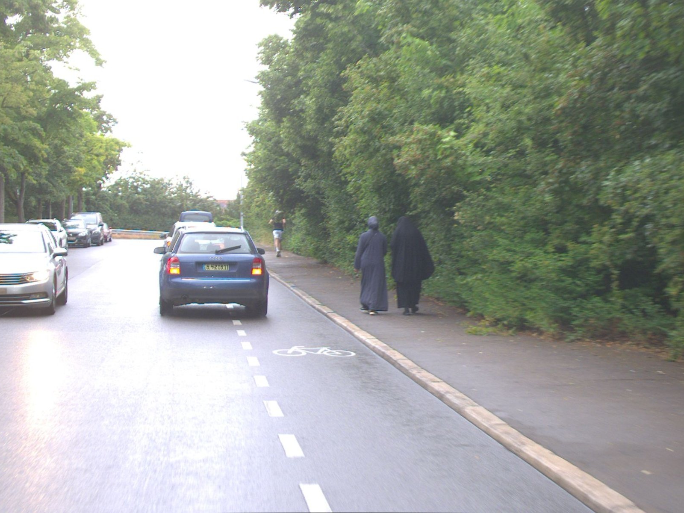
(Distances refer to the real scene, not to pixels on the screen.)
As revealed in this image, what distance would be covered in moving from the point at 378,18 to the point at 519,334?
1289 centimetres

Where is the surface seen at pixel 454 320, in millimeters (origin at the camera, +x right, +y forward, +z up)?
(1679, 21860, -949)

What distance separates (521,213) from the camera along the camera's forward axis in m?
20.3

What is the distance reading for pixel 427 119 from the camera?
23.8m

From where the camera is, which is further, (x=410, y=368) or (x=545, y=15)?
(x=545, y=15)

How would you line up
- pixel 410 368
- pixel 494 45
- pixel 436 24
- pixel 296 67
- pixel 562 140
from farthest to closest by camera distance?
pixel 296 67, pixel 436 24, pixel 494 45, pixel 562 140, pixel 410 368

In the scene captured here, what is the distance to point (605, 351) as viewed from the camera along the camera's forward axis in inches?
670

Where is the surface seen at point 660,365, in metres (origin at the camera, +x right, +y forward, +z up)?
(3.33, 15.31, -1.13)

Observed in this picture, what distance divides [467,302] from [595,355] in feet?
23.2

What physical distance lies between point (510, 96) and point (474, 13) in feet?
15.6

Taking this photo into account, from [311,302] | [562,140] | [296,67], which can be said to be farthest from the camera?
[296,67]

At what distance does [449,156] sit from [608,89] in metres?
3.16

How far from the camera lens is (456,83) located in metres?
22.6

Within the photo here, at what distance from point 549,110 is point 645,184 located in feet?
14.1

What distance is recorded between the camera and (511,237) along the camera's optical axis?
19795mm

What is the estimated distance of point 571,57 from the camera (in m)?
21.3

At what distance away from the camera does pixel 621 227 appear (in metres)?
18.3

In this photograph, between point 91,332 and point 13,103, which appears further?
point 13,103

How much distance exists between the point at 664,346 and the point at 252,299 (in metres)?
7.00

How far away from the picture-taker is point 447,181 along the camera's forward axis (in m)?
22.9

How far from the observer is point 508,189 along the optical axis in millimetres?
20802

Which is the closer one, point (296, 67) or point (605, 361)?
point (605, 361)

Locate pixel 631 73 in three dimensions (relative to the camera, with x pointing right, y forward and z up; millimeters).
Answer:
(3625, 18333, 2271)
